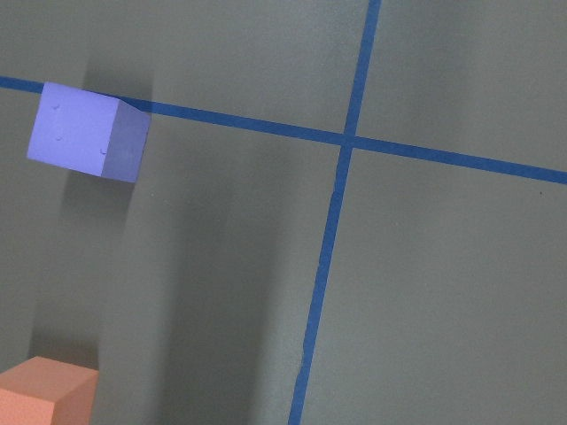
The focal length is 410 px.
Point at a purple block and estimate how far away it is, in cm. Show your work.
Position in the image: (87, 132)
Endpoints: (80, 171), (99, 94)
Apparent span = √((99 − 80)² + (171 − 94)²) = 79 px
Real span ≈ 6.0 cm
Distance from the camera = focal length × real span / apparent span = 410 × 6.0 / 79 = 31.1 cm
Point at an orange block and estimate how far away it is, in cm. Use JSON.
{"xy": [44, 391], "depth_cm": 31.3}
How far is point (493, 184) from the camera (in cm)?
34.4
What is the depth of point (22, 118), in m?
0.37
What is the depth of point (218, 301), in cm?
35.8
